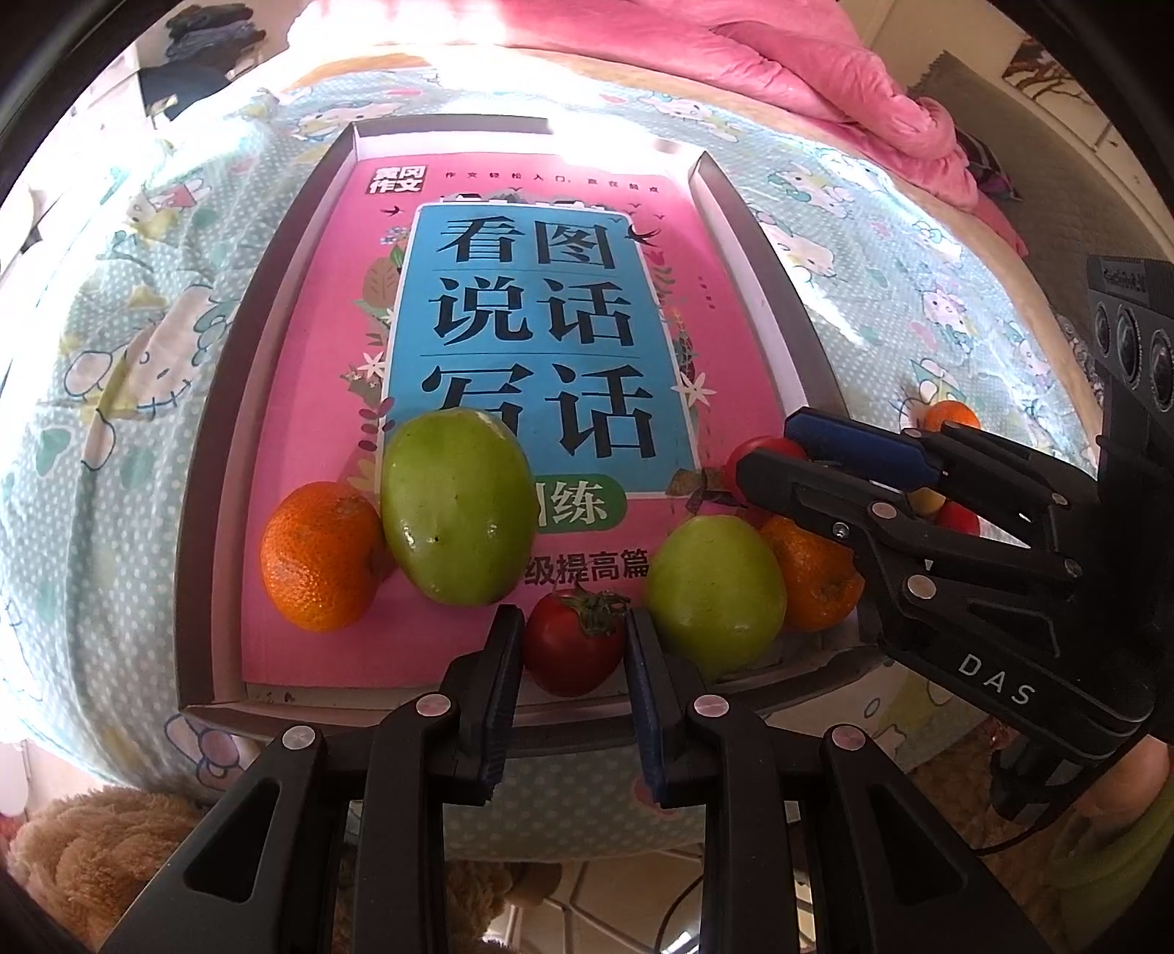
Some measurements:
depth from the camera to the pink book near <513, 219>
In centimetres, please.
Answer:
Looks like 19.0 cm.
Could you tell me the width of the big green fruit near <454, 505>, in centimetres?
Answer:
I'd estimate 3.9 cm.
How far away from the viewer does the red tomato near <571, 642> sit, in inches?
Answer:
4.1 in, roughly.
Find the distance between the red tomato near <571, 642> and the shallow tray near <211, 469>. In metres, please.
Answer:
roughly 0.117 m
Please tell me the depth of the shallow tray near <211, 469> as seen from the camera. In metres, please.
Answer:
Around 0.103 m.
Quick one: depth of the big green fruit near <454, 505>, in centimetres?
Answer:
I'd say 10.2 cm.
